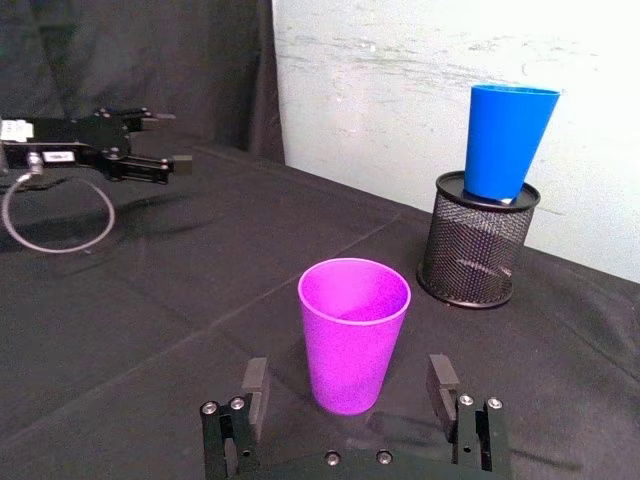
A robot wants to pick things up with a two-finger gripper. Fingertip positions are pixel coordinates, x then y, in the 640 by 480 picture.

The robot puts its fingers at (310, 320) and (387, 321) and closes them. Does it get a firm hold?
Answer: No

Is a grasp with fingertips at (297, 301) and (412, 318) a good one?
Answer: Yes

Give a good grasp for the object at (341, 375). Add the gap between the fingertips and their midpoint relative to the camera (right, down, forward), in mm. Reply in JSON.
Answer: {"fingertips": [[279, 320], [422, 336]], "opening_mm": 85, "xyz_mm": [18, 52, 234]}

